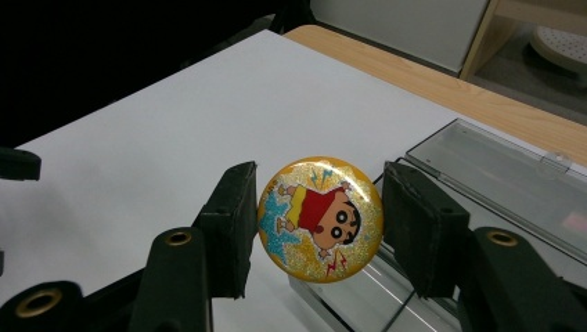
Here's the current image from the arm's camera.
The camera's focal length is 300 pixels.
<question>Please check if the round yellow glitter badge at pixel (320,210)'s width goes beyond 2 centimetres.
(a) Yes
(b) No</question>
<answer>a</answer>
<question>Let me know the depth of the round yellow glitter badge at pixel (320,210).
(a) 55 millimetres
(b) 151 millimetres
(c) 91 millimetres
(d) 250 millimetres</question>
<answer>c</answer>
